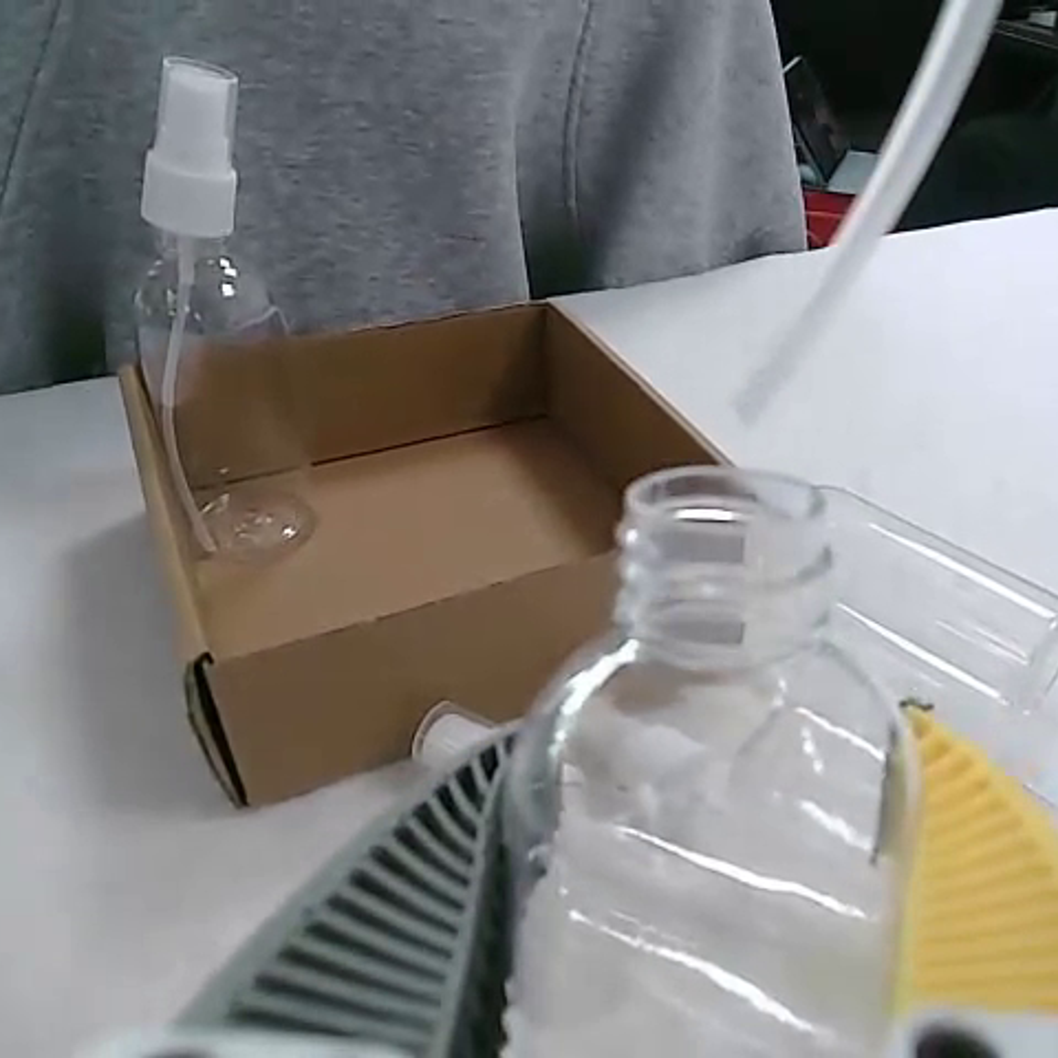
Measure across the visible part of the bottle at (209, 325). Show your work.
True size ≈ 17.3 cm
Edge pixels: (171, 58), (243, 557)
Size in the image = √((243 − 171)² + (557 − 58)²) = 504 px
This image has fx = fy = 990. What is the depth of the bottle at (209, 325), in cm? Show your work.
Depth = focal length × true size / size in the image = 990 × 17.3 / 504 = 34.0 cm
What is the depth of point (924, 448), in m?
0.471
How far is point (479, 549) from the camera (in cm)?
38.8
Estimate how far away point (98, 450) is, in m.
0.440
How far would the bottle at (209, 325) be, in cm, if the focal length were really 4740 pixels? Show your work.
Depth = focal length × true size / size in the image = 4740 × 17.3 / 504 = 162.7 cm
